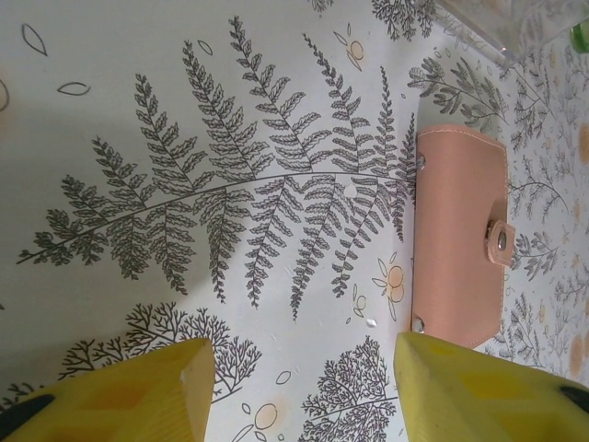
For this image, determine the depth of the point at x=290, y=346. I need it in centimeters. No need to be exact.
It's roughly 13 centimeters from the lens.
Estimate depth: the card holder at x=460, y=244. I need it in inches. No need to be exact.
6 inches or so.
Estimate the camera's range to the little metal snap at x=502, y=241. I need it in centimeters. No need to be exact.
About 18 centimeters from the camera.
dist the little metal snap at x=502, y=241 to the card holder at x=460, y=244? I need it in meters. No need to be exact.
About 0.03 meters.
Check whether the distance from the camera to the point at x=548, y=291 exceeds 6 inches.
yes
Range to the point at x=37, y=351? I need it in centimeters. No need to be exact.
It's roughly 8 centimeters from the lens.
